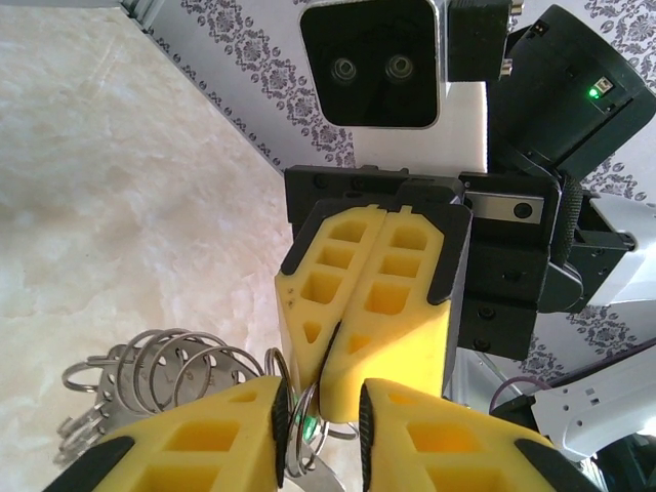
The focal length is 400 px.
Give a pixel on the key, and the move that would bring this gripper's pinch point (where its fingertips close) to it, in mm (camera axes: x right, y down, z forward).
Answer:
[302,422], offset (-5, 7, 1)

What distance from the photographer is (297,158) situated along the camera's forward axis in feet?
2.322

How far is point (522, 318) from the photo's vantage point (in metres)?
0.148

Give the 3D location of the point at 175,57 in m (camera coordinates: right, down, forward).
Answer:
(-0.247, -0.325, 0.679)

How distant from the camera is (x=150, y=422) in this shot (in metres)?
0.069

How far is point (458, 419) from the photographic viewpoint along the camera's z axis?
71 millimetres

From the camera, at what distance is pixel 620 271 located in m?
0.233

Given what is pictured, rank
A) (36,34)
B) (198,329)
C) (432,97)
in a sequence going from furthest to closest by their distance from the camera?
(36,34) → (198,329) → (432,97)

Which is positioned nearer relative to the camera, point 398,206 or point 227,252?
point 398,206

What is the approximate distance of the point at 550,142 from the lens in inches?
7.28

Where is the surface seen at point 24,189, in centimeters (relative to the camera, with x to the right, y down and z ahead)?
(-24.3, -4.9, 32.7)

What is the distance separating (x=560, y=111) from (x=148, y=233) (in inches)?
13.82

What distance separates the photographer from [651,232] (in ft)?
0.792

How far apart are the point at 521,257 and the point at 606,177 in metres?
0.590

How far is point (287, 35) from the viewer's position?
619mm

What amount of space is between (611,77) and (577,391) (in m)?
0.383

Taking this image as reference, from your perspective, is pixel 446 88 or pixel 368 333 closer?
pixel 368 333
